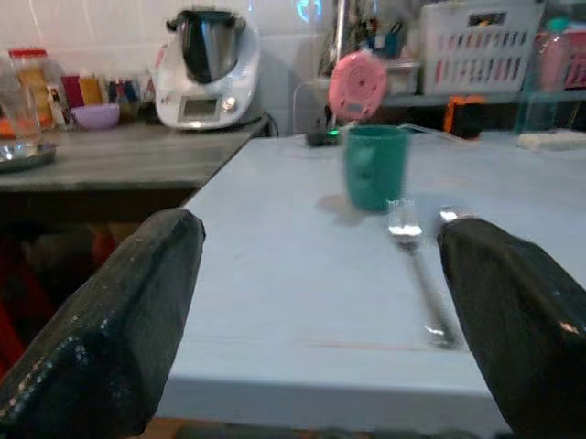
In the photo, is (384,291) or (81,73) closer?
(384,291)

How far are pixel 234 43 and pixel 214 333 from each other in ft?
3.016

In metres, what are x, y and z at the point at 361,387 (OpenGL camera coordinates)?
(0.041, -0.101, -0.214)

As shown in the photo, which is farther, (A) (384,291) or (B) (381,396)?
(A) (384,291)

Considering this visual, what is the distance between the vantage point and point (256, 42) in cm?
100.3

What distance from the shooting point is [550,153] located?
2.172ft

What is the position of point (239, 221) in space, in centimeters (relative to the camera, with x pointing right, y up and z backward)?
(-6.1, -0.9, -44.3)

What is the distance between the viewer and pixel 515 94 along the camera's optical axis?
81.3 cm

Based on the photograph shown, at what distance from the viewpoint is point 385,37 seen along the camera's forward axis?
99.2cm

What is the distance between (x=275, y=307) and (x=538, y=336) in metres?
0.236

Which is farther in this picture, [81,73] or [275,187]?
[81,73]

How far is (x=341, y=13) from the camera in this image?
801mm

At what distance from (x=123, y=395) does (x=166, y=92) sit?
106.6cm

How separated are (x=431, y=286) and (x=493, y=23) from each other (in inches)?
28.48

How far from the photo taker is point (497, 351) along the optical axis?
0.246 feet

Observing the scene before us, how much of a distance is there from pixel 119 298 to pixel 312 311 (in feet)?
0.754

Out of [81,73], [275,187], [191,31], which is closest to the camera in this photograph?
[275,187]

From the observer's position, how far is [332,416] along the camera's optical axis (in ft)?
0.722

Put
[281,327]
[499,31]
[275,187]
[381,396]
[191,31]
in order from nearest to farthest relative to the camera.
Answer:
[381,396] → [281,327] → [275,187] → [499,31] → [191,31]

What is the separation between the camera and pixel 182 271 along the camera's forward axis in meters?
0.084

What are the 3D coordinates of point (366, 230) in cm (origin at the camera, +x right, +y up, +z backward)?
(8.3, -1.7, -40.2)

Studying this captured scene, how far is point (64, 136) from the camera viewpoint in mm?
1069

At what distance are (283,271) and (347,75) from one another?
59.4 centimetres
